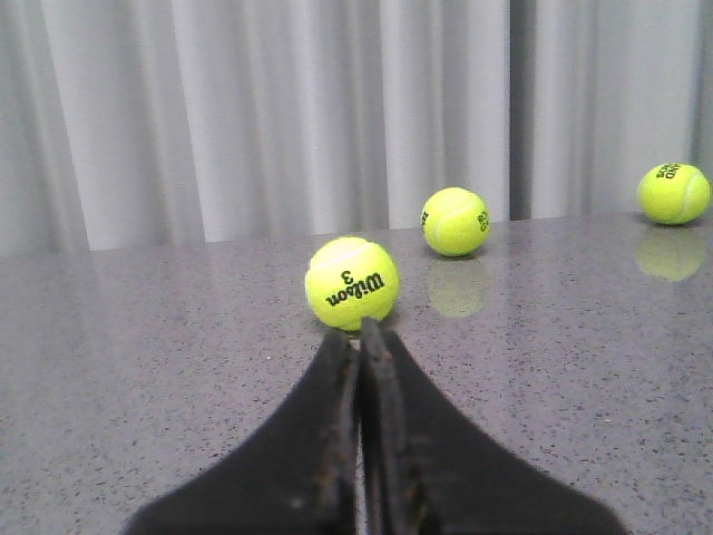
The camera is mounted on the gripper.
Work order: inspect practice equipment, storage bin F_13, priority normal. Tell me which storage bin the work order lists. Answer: The work order lists storage bin F_13.
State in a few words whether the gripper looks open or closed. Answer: It looks closed.
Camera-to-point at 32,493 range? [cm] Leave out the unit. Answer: 26.1
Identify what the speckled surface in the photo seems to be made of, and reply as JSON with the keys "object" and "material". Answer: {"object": "speckled surface", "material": "polished stone, possibly granite"}
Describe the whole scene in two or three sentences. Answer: Three yellow-green tennis balls sit spread out on a speckled, slightly reflective grey surface. A pale grey curtain or corrugated panel fills the background. The dark, blurry gripper reaches in from the bottom of the view.
